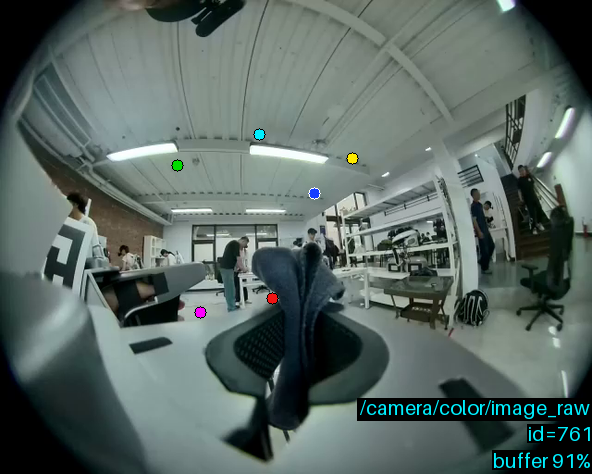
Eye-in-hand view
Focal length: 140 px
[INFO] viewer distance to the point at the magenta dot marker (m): 2.4
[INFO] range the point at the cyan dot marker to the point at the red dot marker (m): 3.7
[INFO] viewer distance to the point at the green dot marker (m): 2.0
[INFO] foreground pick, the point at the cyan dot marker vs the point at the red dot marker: point at the cyan dot marker
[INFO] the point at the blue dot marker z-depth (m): 4.2
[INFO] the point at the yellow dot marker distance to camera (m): 2.6
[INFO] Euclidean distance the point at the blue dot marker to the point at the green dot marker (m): 3.6
